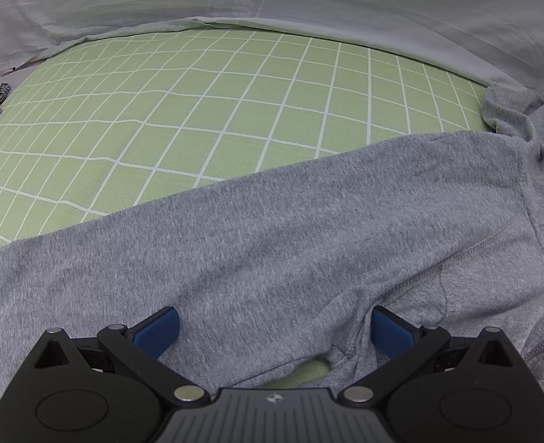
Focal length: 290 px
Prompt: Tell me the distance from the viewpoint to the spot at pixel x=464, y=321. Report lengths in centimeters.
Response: Approximately 13.3 centimeters.

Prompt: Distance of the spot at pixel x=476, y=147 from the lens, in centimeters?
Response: Close to 17.8 centimeters.

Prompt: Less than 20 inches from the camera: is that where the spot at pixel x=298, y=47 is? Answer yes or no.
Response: yes

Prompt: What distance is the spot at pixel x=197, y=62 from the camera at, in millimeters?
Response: Roughly 286 millimeters.

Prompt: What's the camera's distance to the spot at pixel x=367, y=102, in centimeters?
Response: I'd estimate 24.9 centimeters.

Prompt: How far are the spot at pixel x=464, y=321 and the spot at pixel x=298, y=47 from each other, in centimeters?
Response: Roughly 33.1 centimeters in a straight line.

